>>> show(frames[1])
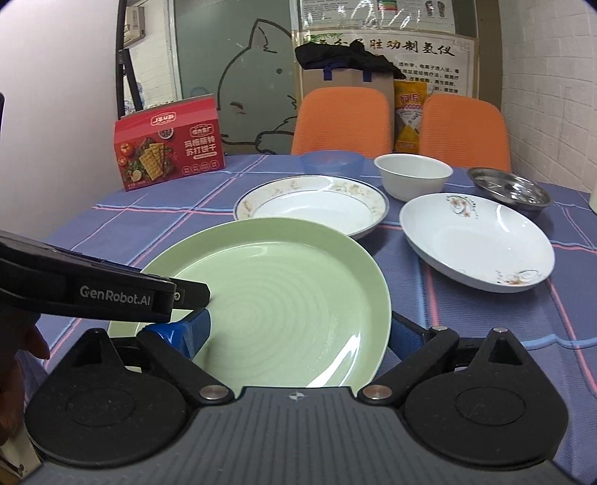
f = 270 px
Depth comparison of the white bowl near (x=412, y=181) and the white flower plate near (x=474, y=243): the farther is the white bowl.
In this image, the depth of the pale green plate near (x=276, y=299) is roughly 15.7 centimeters.
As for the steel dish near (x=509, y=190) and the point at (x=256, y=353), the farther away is the steel dish near (x=509, y=190).
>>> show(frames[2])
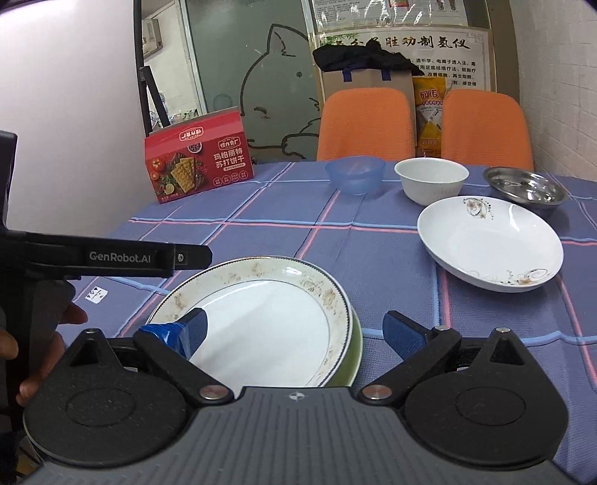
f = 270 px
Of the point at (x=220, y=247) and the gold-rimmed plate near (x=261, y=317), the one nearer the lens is the gold-rimmed plate near (x=261, y=317).
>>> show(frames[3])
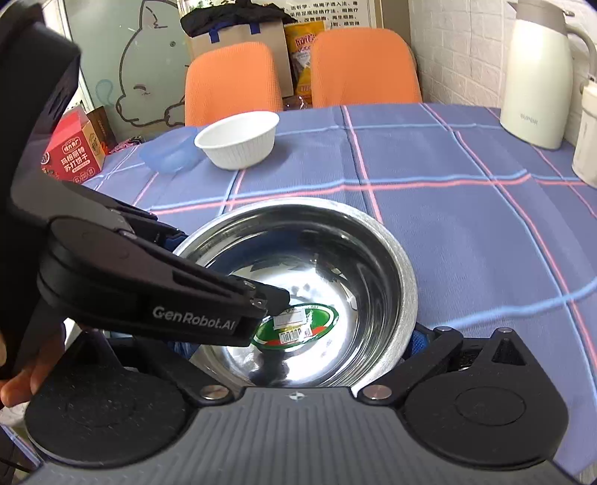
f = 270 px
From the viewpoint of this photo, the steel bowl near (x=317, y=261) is 16.5 centimeters away.
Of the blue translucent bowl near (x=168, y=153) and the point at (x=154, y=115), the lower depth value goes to the blue translucent bowl near (x=168, y=153).
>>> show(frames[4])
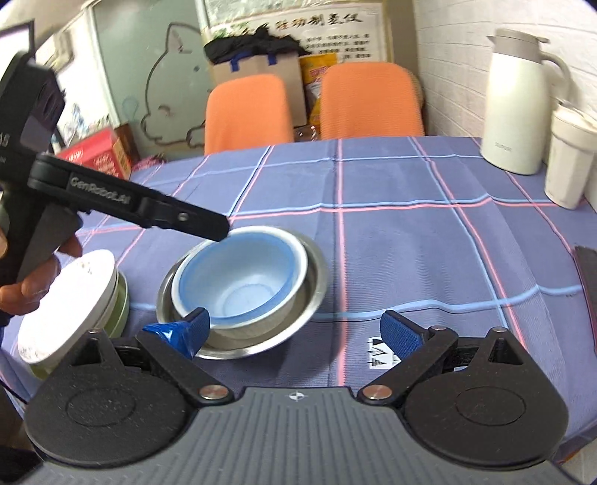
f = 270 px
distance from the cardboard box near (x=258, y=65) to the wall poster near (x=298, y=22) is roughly 33.7 centimeters
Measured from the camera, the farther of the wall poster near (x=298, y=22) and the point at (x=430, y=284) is the wall poster near (x=298, y=22).
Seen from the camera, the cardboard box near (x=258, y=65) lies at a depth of 106.0 centimeters.
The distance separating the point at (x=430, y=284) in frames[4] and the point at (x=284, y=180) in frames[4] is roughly 28.4 centimeters.
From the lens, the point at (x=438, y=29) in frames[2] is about 91.5 centimeters away.
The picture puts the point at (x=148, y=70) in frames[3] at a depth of 118.3 centimeters.
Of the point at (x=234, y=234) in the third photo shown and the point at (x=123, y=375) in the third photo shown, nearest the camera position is the point at (x=123, y=375) in the third photo shown.
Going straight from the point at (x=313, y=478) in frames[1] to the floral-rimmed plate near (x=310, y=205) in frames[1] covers 33.7 centimeters.
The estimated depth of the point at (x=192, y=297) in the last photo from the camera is 18.4 centimeters.
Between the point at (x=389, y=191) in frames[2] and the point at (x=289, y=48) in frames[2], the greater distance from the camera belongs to the point at (x=289, y=48) in frames[2].
